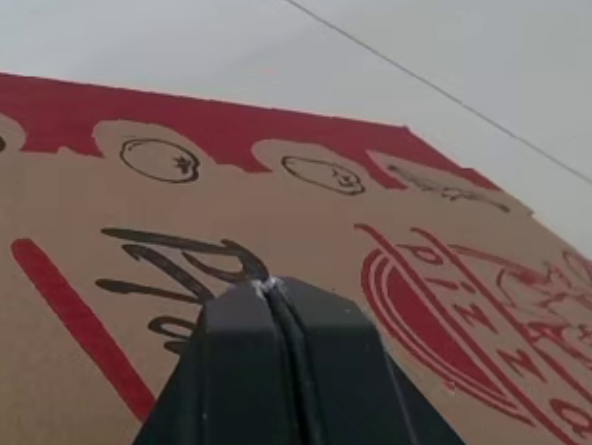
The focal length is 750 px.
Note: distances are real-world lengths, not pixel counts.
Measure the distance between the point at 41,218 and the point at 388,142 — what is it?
0.470 feet

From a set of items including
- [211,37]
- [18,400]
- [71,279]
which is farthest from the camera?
[211,37]

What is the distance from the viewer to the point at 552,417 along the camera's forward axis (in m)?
0.130

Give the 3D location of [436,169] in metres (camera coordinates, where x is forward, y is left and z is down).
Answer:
(0.249, -0.045, -0.017)

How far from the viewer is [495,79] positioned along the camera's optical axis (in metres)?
0.366

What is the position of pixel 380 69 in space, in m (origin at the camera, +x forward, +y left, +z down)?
(0.395, -0.043, -0.079)

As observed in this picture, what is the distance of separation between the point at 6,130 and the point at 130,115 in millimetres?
38

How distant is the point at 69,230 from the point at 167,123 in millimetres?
69

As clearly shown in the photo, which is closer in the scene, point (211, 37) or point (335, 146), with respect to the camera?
point (335, 146)

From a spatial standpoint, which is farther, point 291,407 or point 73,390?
point 73,390

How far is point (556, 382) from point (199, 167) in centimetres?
9.1

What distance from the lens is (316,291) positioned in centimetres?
8.9

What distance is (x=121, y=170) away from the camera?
0.164 metres

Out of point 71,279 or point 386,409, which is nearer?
point 386,409

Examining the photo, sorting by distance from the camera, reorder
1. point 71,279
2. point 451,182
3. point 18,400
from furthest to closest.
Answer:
point 451,182 > point 71,279 > point 18,400

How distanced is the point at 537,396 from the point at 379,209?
7.0 cm

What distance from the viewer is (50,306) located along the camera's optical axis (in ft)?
0.363

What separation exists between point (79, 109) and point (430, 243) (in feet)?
0.307

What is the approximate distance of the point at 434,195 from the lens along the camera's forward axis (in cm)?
22.1

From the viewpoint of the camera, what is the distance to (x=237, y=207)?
6.54 inches

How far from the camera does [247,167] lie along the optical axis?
0.189 m

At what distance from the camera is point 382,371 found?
0.072m

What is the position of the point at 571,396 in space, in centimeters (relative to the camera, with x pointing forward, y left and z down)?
(14.1, -5.0, 3.2)
